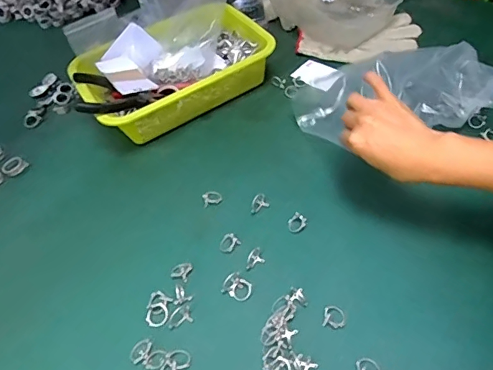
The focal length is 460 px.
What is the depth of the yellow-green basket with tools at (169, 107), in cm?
70.0
